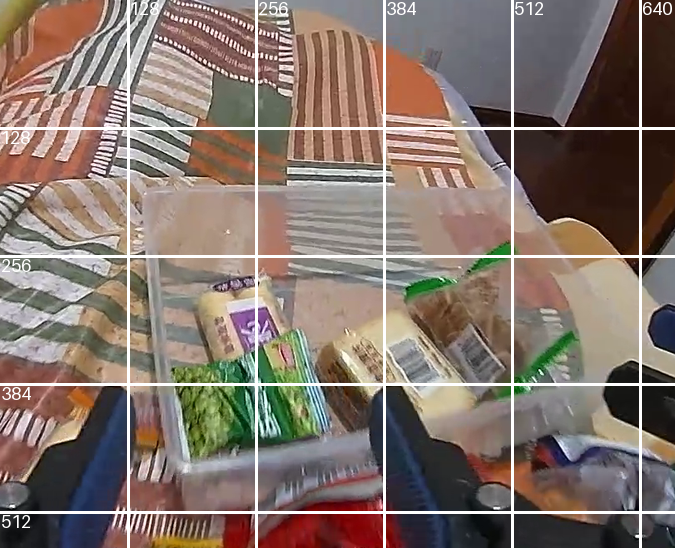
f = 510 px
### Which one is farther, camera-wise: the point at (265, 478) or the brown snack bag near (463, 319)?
brown snack bag near (463, 319)

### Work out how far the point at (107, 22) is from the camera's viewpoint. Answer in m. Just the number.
0.575

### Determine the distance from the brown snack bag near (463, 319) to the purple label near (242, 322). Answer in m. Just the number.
0.128

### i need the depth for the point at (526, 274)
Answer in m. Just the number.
0.331

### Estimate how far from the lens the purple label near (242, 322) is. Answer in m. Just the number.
0.268

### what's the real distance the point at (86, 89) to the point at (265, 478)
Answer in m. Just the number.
0.444

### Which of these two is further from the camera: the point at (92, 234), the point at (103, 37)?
point at (103, 37)

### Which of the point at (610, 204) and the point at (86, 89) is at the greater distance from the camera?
point at (610, 204)

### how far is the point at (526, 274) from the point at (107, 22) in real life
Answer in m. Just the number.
0.599

